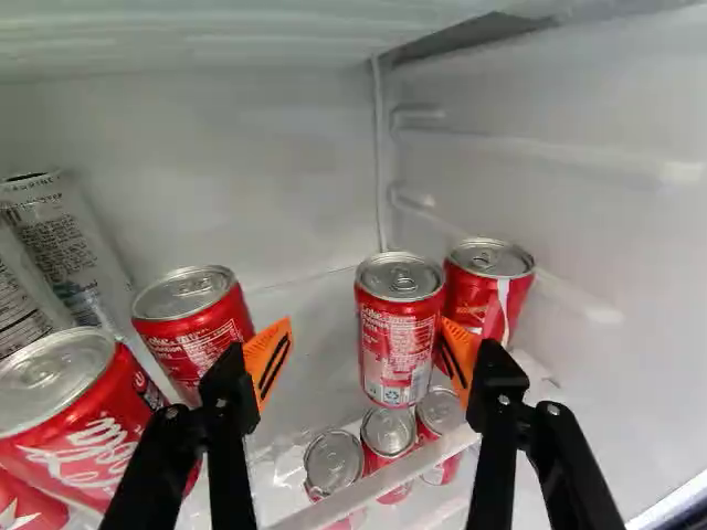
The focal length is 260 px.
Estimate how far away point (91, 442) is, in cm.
9.9
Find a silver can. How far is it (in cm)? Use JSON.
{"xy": [84, 253], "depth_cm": 21.5}
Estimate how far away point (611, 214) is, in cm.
14.6
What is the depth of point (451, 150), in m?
0.243
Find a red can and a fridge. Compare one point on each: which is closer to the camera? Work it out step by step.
Red can: pixel (399, 289), depth ~ 15.0 cm
Fridge: pixel (281, 142), depth ~ 29.2 cm
Depths: 15.0 < 29.2
Closer: red can
